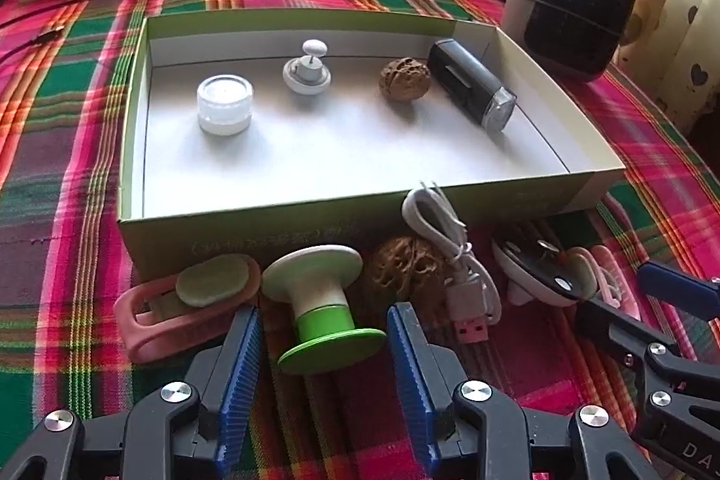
Input: If every pixel's x were replaced by width minus x, which side would the white cap @ (223, 96) land on, left or right?
Output: right
Input: Pick the item nearer the photo's left edge: the pink clip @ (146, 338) or the walnut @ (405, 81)?
Output: the pink clip
Input: At a constant speed, which of the white cap @ (223, 96) or the pink clip would the camera reach later if heading straight for it?
Output: the white cap
Input: When adding a border on one side to centre the pink clip, which side gets the border, right or left?
Output: left
Input: Between the walnut and the white cap @ (223, 96), which would max() with key set to pixel x return, the white cap @ (223, 96) or the walnut?
Output: the walnut
